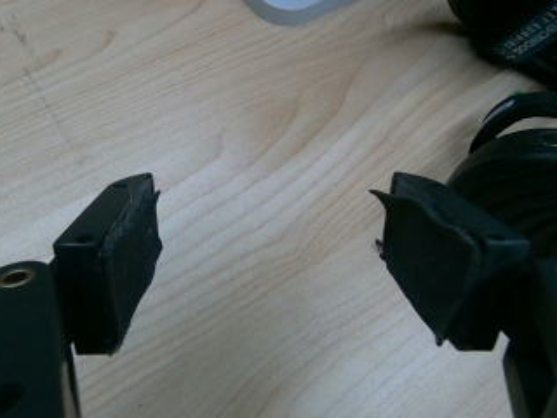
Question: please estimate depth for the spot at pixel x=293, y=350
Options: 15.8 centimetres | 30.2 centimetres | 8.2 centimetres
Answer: 15.8 centimetres

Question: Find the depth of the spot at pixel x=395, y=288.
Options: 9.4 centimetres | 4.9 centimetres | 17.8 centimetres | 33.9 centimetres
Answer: 17.8 centimetres

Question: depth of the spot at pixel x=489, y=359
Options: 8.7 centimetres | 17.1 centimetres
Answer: 17.1 centimetres

